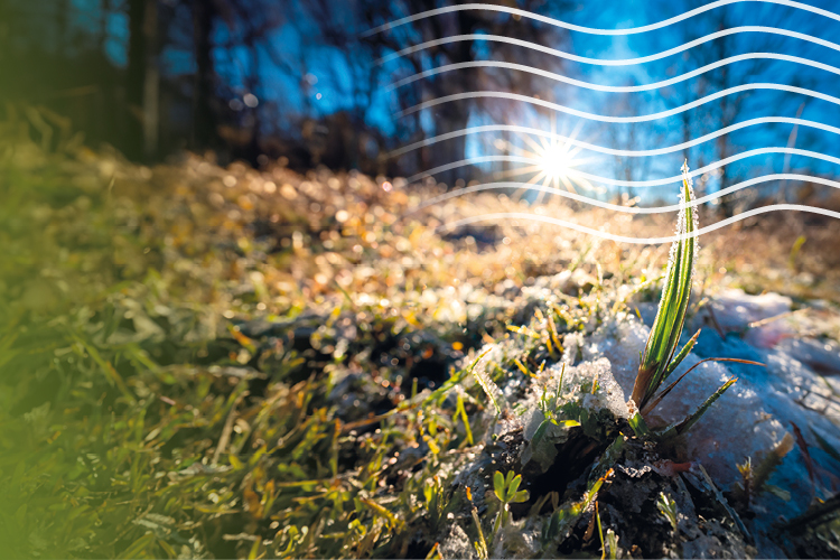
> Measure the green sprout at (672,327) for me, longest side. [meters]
0.095 meters
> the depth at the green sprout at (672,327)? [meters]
0.168 meters
